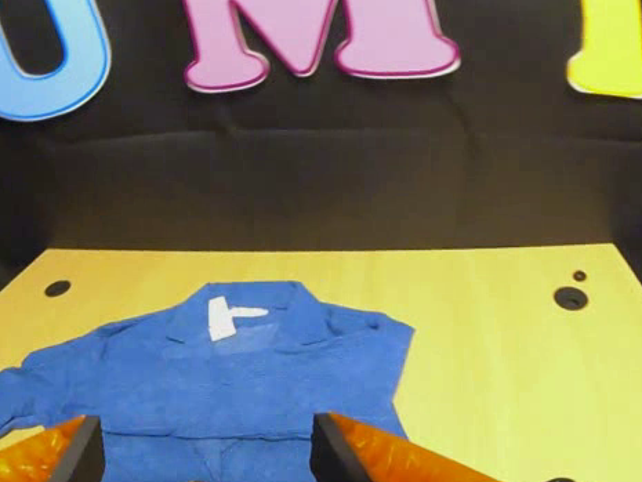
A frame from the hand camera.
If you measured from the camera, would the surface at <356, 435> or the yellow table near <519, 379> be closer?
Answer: surface at <356, 435>
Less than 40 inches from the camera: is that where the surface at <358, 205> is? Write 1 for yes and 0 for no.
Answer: 1
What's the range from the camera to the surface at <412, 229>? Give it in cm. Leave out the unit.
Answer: 71.1
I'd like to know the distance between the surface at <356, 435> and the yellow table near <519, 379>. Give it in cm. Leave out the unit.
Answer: 41.0
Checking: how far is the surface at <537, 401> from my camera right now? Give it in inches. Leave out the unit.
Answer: 16.8
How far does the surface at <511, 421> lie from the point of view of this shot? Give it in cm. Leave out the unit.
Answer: 40.7
